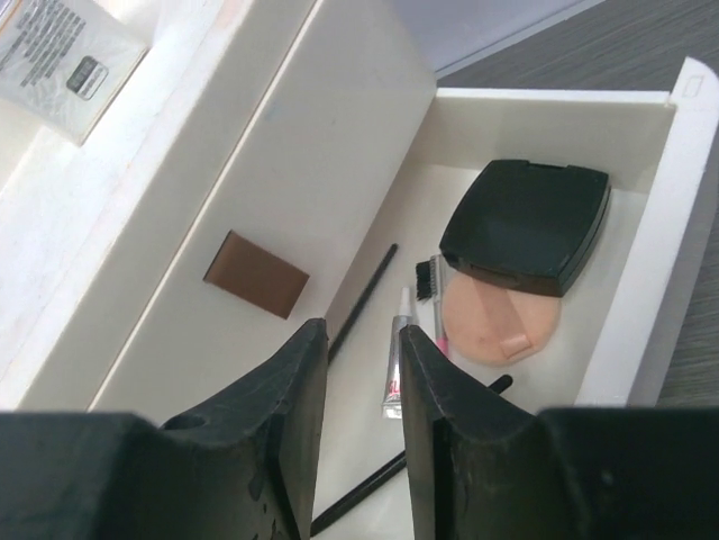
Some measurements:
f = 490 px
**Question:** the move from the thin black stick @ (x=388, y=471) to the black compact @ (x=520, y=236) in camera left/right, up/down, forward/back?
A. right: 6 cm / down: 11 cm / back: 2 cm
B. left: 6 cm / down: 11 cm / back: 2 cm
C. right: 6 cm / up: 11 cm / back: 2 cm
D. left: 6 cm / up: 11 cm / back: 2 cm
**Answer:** C.

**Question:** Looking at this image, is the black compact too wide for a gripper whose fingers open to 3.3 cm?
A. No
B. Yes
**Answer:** B.

